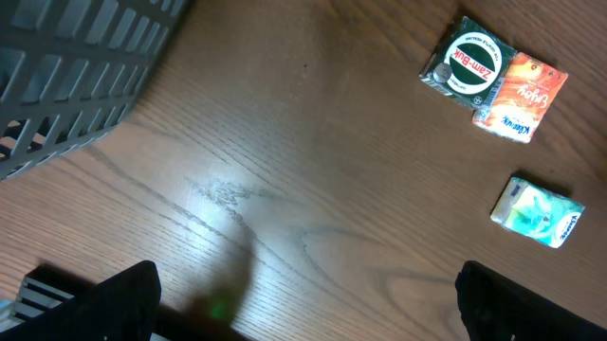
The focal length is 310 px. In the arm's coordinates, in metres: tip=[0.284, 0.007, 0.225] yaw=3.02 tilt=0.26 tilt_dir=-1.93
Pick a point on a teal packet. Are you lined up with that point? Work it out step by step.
Teal packet: pixel (534, 212)
Where the gripper would land: (291, 157)
Gap right in the image ≈ 0.252 m
Gap up in the image ≈ -0.052 m
Image right, in the arm's axes = (cos(yaw), sin(yaw)) = (cos(3.02), sin(3.02)) = (-0.993, 0.121)
Image up, in the arm's axes = (-sin(yaw), cos(yaw)) = (-0.121, -0.993)
Move = gap right × image right + gap up × image up = 0.252 × (-0.993, 0.121) + (-0.052) × (-0.121, -0.993) = (-0.244, 0.082) m
Goal = tip + move = (0.284, 0.007) + (-0.244, 0.082) = (0.040, 0.089) m
Length of the move = √((-0.244)² + 0.082²) = 0.257 m
Lined up (within 0.02 m)? 0.257 ≥ 0.02, so no
